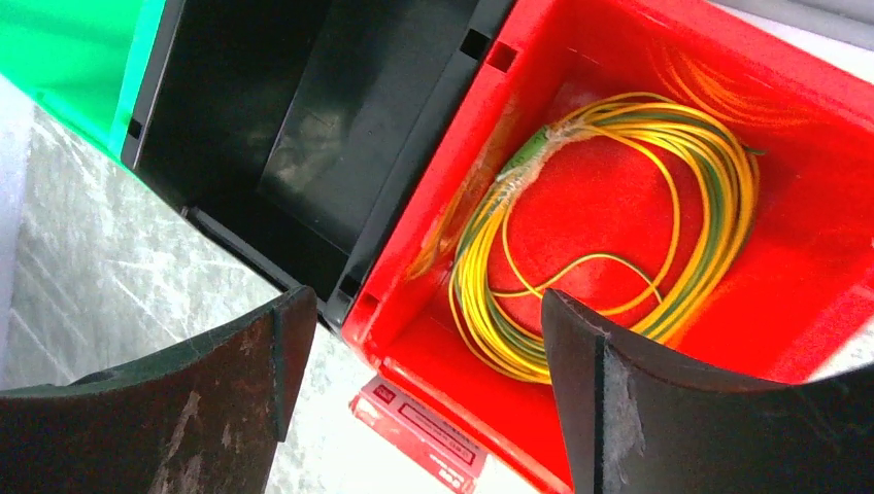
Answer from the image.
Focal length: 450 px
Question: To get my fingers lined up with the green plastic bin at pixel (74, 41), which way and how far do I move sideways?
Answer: Probably 20.0 cm left.

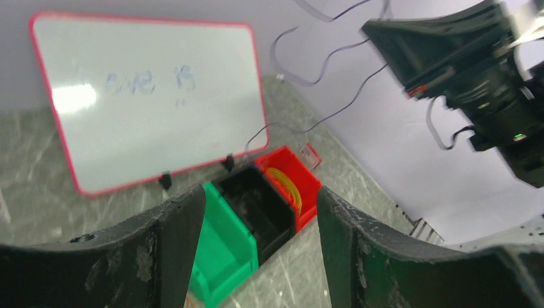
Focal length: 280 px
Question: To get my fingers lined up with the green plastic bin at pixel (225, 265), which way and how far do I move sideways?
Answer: Probably 8.1 cm left.

